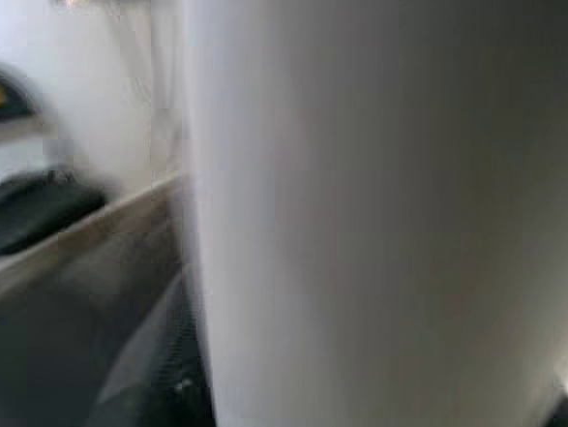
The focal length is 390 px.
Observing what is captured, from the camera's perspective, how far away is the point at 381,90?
4.6cm

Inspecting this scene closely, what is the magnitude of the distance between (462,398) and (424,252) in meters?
0.027

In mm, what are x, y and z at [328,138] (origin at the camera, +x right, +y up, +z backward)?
(6, 9, -49)

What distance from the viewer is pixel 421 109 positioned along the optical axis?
0.046 m

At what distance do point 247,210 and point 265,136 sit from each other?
11 mm

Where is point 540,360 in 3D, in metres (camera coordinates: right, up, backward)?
(0.038, -0.022, -0.059)

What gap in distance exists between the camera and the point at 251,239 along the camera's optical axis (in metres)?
0.056

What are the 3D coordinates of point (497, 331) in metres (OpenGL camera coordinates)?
(0.030, -0.017, -0.056)

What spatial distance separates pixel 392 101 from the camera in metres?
0.046

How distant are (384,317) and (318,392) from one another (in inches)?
0.68

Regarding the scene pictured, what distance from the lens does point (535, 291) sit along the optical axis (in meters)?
0.055

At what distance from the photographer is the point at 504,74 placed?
0.045m

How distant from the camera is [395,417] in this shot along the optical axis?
62 millimetres

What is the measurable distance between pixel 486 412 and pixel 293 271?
39 mm

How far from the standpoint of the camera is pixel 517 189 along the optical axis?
49mm

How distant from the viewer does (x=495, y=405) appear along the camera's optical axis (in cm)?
6.2

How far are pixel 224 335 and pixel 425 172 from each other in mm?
40
